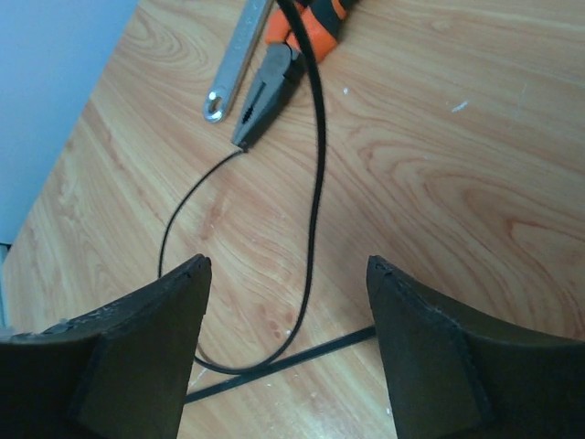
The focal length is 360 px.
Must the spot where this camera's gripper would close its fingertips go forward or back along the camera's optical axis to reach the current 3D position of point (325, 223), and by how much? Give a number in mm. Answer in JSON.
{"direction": "forward", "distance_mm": 36}

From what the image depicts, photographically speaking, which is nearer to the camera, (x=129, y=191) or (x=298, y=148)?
(x=298, y=148)

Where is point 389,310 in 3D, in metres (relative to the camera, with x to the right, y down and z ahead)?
(0.032, 0.030, 0.112)

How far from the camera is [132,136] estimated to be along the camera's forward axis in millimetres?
342

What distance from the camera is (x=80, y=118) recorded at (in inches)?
17.47

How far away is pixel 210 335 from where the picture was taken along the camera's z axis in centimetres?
21.4

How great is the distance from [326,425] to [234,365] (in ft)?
0.206

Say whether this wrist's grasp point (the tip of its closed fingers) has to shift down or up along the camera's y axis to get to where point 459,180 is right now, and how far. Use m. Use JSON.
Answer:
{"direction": "up", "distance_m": 0.035}

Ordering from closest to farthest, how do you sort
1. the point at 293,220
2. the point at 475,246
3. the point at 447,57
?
the point at 475,246
the point at 447,57
the point at 293,220

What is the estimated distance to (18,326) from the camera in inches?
15.63

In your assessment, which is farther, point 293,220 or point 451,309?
point 293,220

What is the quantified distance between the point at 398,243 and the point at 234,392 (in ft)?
0.394

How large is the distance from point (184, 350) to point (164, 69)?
0.305m

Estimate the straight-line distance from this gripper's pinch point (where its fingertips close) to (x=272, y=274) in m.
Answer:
0.050

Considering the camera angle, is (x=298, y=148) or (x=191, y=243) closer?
(x=298, y=148)

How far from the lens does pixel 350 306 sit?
165mm

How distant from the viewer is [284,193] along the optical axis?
0.678ft

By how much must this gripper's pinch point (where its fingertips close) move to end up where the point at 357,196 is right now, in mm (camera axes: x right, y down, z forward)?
(40, -30, 28)

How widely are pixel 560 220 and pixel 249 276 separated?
0.149m

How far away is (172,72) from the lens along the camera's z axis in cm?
32.7

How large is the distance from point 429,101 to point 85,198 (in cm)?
35.1

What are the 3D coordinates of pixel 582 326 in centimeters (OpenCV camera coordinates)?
(9.6, 3.6, 11.5)

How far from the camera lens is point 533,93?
0.141 metres

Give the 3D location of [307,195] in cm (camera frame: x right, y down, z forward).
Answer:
(1.0, -1.2, 19.7)

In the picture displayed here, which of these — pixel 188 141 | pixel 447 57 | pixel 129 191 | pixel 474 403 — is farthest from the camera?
pixel 129 191

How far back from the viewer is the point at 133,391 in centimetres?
7.5

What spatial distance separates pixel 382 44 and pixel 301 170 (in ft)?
0.266
